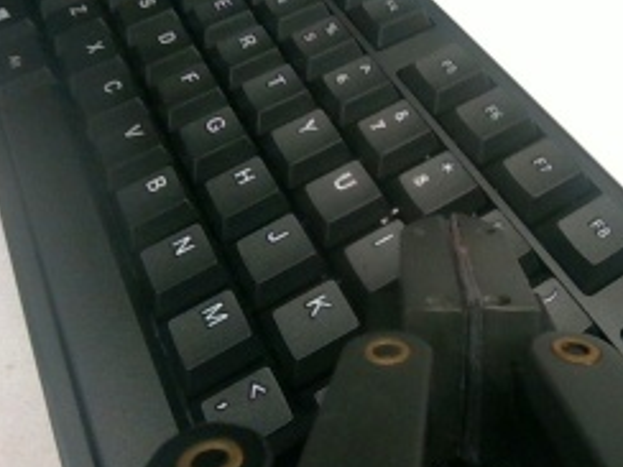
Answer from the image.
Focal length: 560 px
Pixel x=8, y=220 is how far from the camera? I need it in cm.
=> 14.7 cm or so.
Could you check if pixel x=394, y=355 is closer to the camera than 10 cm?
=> Yep.
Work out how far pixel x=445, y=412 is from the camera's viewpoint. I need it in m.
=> 0.075 m from the camera.
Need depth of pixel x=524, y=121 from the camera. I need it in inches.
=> Roughly 4.9 in from the viewpoint.
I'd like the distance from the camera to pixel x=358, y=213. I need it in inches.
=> Approximately 4.8 in.
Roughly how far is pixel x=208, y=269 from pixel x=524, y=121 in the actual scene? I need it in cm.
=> My estimate is 7.9 cm.
